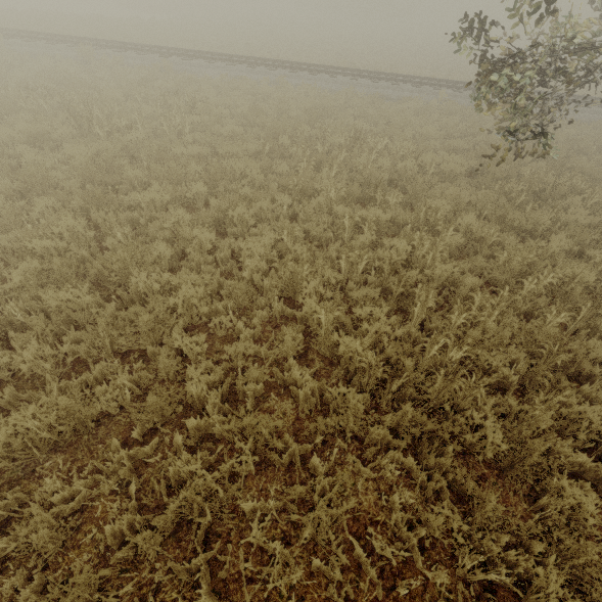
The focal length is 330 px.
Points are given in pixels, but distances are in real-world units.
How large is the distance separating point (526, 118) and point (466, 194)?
6.07 feet

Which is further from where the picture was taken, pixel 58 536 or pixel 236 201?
pixel 236 201

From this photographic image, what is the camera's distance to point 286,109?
41.7 feet

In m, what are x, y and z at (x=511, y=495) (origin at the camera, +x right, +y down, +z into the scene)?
(2.20, 2.02, 3.33)

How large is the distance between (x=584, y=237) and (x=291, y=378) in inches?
285

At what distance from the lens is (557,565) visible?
114 inches

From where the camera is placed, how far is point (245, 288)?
214 inches

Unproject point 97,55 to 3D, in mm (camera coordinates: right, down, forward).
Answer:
(-10482, -12669, 17317)

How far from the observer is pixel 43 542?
2943 mm

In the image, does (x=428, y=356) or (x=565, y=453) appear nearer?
(x=565, y=453)

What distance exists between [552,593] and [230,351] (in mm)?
3858

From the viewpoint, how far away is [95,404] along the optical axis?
12.3 ft

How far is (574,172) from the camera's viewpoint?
924 centimetres

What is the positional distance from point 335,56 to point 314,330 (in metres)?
25.9

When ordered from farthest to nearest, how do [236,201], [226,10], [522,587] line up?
[226,10] > [236,201] > [522,587]

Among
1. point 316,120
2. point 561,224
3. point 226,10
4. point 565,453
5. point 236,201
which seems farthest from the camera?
point 226,10

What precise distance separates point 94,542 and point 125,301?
308 cm

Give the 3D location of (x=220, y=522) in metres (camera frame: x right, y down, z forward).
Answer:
(-0.79, 2.19, 3.24)

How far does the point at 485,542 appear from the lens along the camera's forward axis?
300cm

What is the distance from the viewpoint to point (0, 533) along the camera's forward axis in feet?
10.2

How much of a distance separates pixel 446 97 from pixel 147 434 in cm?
1929

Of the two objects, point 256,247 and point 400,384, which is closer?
point 400,384

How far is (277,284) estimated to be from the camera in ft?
17.3
